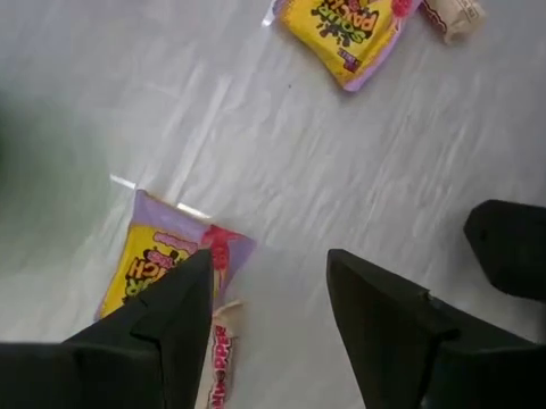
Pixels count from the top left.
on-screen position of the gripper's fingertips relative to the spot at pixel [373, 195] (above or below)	below
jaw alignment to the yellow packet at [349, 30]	right 0.058m, up 0.081m
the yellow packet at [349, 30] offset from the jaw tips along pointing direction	0.150m
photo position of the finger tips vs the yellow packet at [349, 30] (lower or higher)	lower
